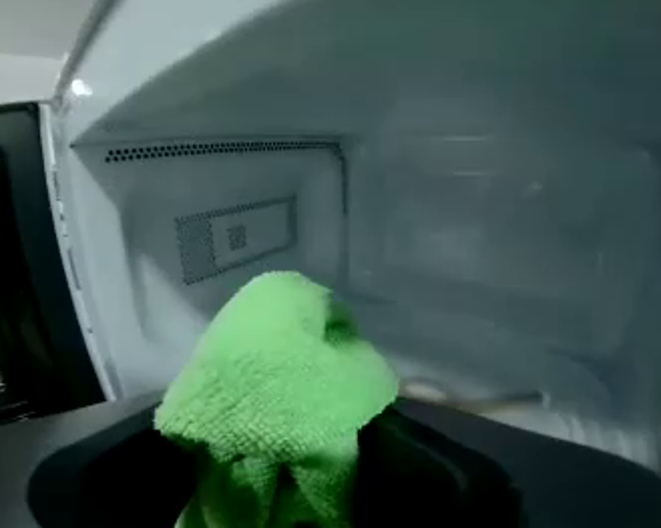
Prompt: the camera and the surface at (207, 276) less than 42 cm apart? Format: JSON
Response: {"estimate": true}

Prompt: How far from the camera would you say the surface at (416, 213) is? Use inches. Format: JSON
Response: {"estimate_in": 12.3}

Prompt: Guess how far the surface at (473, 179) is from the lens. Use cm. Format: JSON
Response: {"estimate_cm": 27.7}

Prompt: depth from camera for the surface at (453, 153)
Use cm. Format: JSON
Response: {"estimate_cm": 27.6}

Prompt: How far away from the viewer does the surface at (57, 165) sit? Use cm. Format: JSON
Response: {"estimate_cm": 11.5}

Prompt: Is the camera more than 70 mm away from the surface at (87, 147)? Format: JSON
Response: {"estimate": true}

